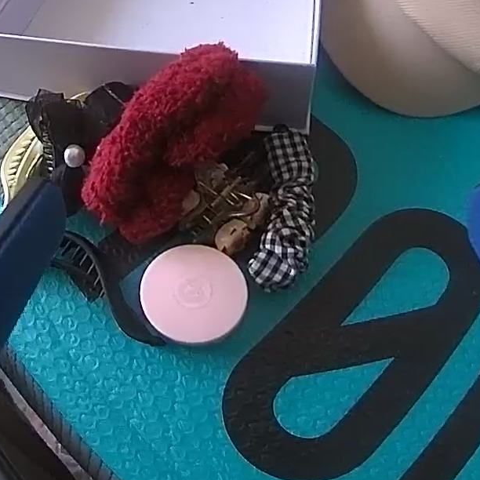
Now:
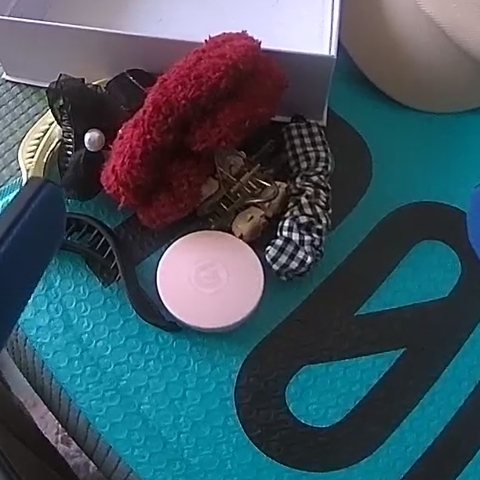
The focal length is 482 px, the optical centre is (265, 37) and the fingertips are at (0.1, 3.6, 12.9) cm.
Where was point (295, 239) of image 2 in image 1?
[278, 252]
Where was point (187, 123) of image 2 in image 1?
[165, 139]
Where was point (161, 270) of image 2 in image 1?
[144, 285]
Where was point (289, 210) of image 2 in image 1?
[272, 222]
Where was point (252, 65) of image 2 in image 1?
[229, 78]
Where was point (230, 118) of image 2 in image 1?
[207, 133]
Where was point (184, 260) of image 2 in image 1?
[168, 275]
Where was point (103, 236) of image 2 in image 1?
[86, 252]
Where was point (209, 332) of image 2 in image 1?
[195, 346]
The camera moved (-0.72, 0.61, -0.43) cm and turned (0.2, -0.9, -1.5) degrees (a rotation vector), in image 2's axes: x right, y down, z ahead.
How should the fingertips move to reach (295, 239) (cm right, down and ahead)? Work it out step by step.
Same point in image 1: (278, 252)
Lens distortion: large, but it has little effect on this depth
With the camera's turn undone = (278, 252) rotated by (-0.2, 0.9, 1.5) degrees = (280, 254)
Disparity in x = 280 - 295 = -15 px
Pixels from centre = 280 - 265 = 15 px
Depth = (focal length * move right - pixels from centre * move ahead) / disparity = (482 * (-0.72) - 15 * (-0.43)) / (-15) = (-347.04 - (-6.45)) / (-15) = -340.59 / (-15) = 22.7 cm
Right of the camera ≈ 1.5 cm
Down from the camera ≈ 10.1 cm
Offset = (right, down, depth) - fingertips = (1.5, 10.1, 22.7) - (0.1, 3.6, 12.9) = (1.4, 6.5, 9.8) cm
Between the fingers? no
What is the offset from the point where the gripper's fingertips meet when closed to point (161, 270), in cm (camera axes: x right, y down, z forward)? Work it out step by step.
Same point in image 1: (144, 285)
Lens distortion: too large to triangulate
Estimated depth ≈ 20.8 cm
Right of the camera ≈ -5.0 cm
Down from the camera ≈ 11.1 cm
Offset = (right, down, depth) - fingertips = (-5.0, 11.1, 20.8) - (0.1, 3.6, 12.9) = (-5.1, 7.5, 7.9) cm
Between the fingers? no
